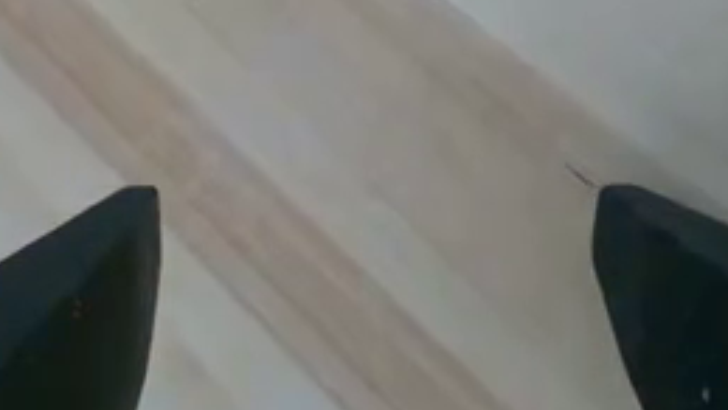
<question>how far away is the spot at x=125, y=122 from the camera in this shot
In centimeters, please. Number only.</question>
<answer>17.5</answer>
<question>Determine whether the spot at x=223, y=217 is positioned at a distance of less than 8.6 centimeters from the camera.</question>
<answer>no</answer>
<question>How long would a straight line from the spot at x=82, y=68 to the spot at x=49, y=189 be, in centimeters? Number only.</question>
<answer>3.3</answer>
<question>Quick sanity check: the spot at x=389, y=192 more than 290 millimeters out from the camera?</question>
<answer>no</answer>
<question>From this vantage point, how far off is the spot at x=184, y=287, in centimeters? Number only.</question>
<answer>18.0</answer>
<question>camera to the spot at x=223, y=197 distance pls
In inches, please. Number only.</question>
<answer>6.5</answer>
